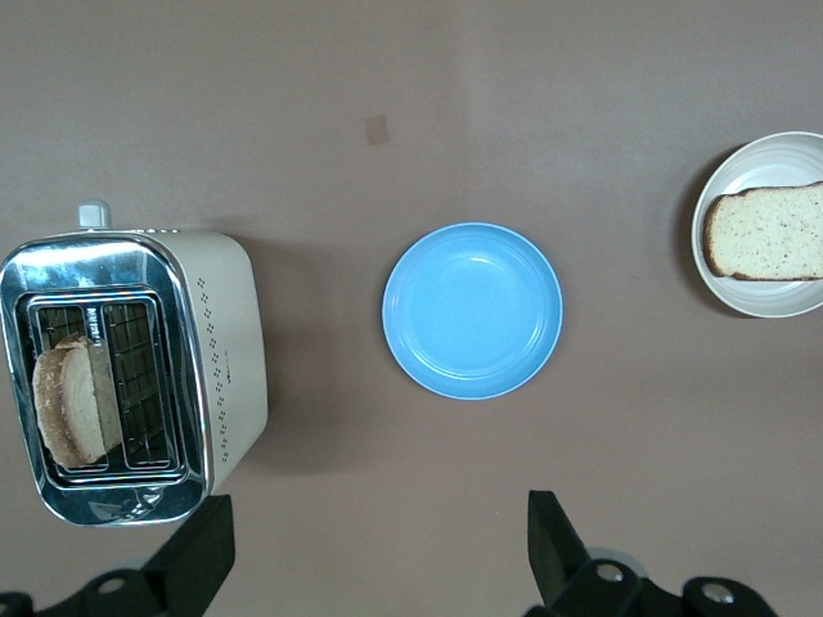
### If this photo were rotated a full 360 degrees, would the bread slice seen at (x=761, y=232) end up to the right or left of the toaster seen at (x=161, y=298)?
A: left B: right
B

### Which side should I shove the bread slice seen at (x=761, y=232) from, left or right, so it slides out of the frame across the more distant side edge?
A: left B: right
B

